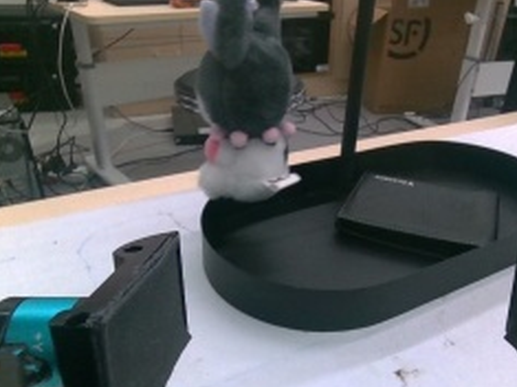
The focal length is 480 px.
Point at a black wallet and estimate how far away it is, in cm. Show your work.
Location: (416, 216)
Edges: (344, 204), (496, 228)
Apparent size = sqrt((496 - 344)^2 + (228 - 204)^2) = 154 px
Real size: about 11.2 cm
Depth = focal length * real size / apparent size = 480 * 11.2 / 154 = 34.9 cm
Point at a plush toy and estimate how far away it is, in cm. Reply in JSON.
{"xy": [258, 166], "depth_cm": 30.6}
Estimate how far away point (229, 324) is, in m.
0.272
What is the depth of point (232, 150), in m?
0.303
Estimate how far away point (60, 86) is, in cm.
221.5
